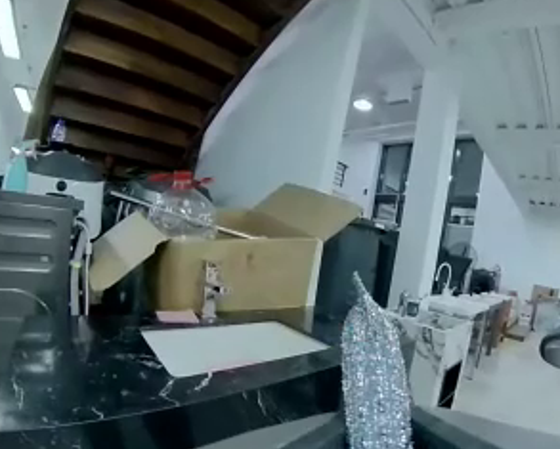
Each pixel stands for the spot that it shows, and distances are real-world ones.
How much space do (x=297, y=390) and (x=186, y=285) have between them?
51.9cm

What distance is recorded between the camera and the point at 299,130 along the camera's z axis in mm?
1712

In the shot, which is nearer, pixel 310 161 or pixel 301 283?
pixel 301 283

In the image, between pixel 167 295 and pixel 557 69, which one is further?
pixel 557 69

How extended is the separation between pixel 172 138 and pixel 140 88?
54.2 cm

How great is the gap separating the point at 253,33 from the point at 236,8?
0.21 m

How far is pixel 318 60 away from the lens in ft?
5.61

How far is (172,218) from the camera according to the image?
40.37 inches

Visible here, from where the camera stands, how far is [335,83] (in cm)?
153.7

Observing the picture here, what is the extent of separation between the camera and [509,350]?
2796mm

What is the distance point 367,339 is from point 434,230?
204.5 cm

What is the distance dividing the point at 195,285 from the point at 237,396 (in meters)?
0.52

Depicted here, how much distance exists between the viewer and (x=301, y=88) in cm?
178.7

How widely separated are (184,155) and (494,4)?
9.088 feet

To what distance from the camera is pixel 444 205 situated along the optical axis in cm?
188.0

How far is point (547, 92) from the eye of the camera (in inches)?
72.50

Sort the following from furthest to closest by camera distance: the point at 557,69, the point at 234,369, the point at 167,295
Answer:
1. the point at 557,69
2. the point at 167,295
3. the point at 234,369

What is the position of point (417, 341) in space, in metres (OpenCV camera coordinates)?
(0.655, 0.579, 1.224)

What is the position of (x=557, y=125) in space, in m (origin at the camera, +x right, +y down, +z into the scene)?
(2.909, -1.254, 2.163)

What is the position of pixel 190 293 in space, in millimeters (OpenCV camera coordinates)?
(-289, 210, 924)

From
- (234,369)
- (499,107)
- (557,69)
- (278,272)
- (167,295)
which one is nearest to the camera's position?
(234,369)

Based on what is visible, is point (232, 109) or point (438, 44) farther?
point (232, 109)

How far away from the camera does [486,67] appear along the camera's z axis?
1.96 m
